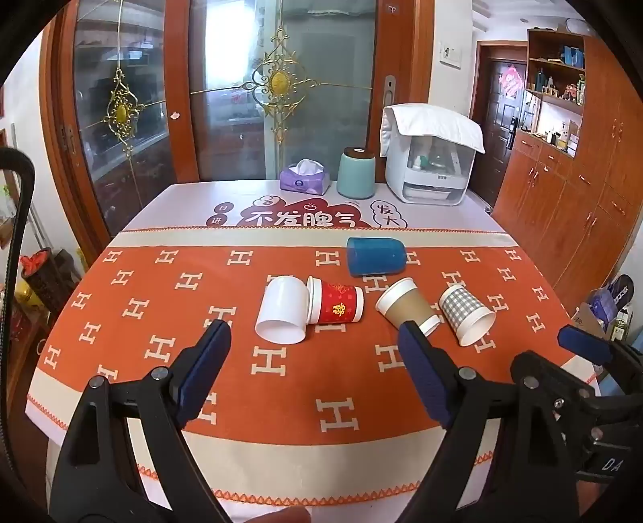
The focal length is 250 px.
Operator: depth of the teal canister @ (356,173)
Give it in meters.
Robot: Somewhere near 0.661 m.
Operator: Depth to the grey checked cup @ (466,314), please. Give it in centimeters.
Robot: Its depth is about 31.0 cm.
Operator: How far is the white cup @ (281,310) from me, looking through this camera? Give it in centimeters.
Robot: Close to 31.3 cm.
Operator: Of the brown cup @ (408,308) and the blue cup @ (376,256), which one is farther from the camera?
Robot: The blue cup, by depth.
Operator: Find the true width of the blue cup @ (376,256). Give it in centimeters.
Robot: Maybe 7.0 cm.
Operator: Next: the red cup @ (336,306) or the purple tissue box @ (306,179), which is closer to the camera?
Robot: The red cup is nearer the lens.
